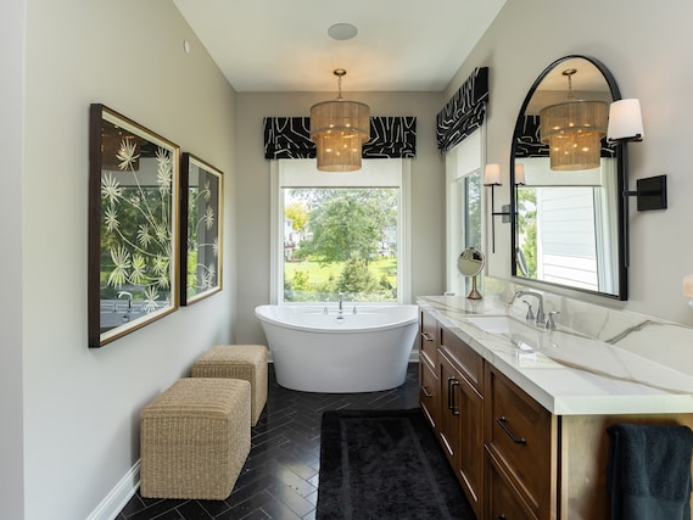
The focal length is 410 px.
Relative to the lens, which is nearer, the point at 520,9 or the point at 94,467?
the point at 94,467

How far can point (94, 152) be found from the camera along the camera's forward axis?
5.93 feet

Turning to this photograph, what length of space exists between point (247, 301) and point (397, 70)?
9.01 ft

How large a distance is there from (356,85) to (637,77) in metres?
2.95

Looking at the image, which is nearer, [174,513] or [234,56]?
[174,513]

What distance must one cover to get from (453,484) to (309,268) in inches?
107

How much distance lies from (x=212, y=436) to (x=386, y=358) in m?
1.80

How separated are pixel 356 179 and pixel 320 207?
0.49 meters

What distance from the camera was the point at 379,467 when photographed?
2402 millimetres

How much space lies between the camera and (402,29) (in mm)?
3084

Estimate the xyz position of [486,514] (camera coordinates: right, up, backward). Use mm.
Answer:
(591, -1075, -1729)

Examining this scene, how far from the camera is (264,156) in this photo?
4.32 meters

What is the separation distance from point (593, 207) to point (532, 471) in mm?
1156

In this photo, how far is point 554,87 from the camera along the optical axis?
211cm

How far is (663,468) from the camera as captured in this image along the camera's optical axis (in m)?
1.12

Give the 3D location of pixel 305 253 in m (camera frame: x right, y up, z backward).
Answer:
(-0.45, 0.07, -4.50)

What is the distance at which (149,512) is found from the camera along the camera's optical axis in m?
2.04

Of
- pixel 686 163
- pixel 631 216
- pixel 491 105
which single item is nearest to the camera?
pixel 686 163

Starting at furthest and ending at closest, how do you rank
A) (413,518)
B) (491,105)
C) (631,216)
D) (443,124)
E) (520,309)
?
(443,124)
(491,105)
(520,309)
(413,518)
(631,216)

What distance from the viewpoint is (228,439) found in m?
2.09

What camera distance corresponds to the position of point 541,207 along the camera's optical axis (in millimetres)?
2282

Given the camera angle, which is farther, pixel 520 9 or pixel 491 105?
pixel 491 105

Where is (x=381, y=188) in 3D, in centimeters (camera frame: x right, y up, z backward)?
(38, 78, -442)
